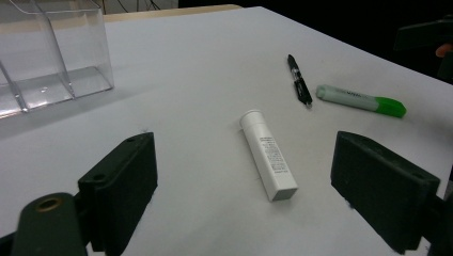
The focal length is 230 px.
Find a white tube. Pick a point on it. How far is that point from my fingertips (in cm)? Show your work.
Where the fingertips would meet: pixel (246, 143), depth ≈ 11.4 cm
White tube: pixel (267, 154), depth ≈ 19.6 cm
Ahead = object depth − fingertip depth = 19.6 − 11.4 = 8.2 cm
Right of the fingertips ≈ 2.5 cm
Down from the fingertips ≈ 1.4 cm
Total distance = √(ahead² + right² + down²) = √(8.2² + 2.5² + 1.4²) = 8.7 cm
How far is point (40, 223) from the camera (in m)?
0.05
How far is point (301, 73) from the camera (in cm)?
37.6
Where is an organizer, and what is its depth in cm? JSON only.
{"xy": [48, 52], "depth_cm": 20.1}
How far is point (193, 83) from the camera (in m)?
0.30
